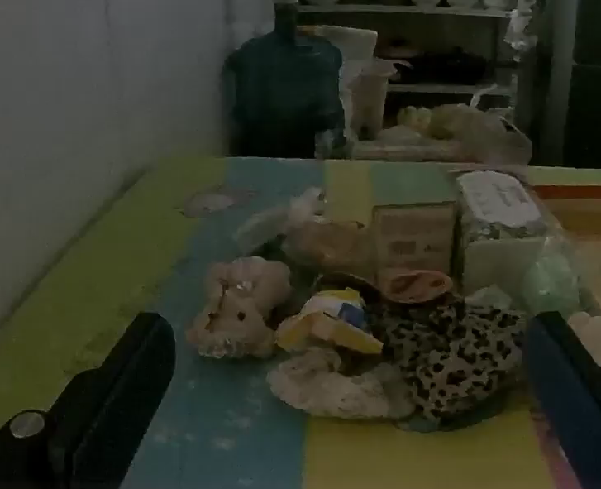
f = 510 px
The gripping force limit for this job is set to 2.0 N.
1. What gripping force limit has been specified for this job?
The specified gripping force limit is 2.0 N.
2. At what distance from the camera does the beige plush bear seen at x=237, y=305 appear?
About 13.1 inches.
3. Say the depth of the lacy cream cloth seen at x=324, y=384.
About 11.2 inches.
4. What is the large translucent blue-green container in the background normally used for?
Storing and dispensing drinking water.
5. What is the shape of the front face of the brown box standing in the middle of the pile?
The front face of the box is roughly rectangular.
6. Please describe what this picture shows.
A dimly lit view between two dark gripper fingers shows assorted items, including a plush toy, a spotted fabric item and several packages, gathered on a multicoloured striped surface, with shelves in the background.
